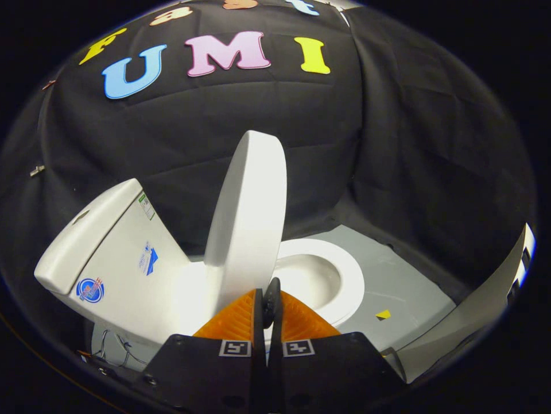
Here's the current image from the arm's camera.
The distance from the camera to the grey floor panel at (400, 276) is 0.707 m.
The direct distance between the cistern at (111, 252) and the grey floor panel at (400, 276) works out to 1.046 m.
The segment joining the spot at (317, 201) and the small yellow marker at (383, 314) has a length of 0.807 m.
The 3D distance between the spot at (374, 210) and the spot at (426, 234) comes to 0.392 m.
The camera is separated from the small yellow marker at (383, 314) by 0.563 m.
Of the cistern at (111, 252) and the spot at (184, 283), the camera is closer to the cistern at (111, 252).
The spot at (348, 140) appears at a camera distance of 0.951 m.
